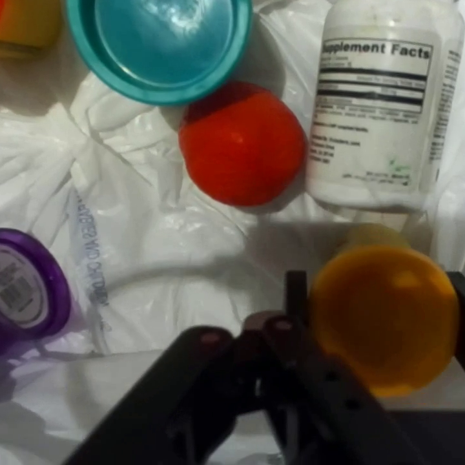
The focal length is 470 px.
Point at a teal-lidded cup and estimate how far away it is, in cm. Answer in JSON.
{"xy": [161, 47], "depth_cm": 13.7}
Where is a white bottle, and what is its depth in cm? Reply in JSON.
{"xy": [391, 44], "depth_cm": 14.0}
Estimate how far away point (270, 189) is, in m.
0.16
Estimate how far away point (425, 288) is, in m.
0.14
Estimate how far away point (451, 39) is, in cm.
14.4
